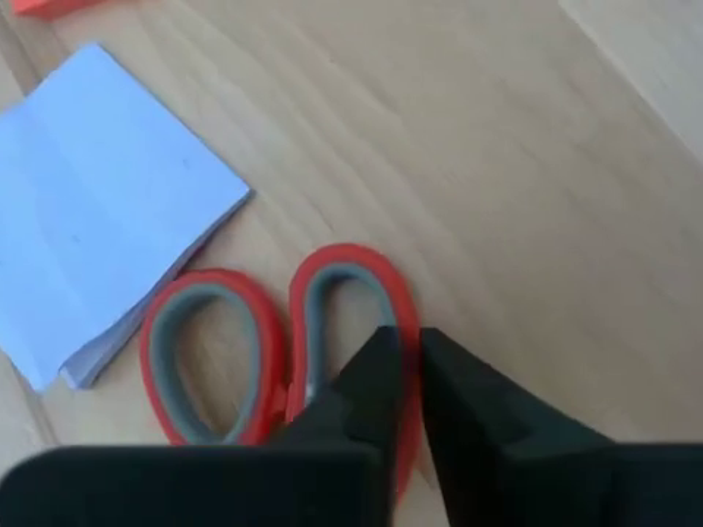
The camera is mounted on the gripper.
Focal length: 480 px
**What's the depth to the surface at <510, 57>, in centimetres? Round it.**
The range from the camera to the surface at <510, 57> is 12 cm.

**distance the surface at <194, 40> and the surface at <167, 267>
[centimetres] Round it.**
From the surface at <194, 40> to the surface at <167, 267> it is 7 cm.

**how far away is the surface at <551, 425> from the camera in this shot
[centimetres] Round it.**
The distance between the lens and the surface at <551, 425> is 6 cm.

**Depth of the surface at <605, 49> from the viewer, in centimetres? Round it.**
The distance between the lens and the surface at <605, 49> is 11 cm.

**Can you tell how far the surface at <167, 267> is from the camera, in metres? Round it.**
The distance from the camera to the surface at <167, 267> is 0.13 m.

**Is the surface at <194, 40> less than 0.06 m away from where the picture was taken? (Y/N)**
N

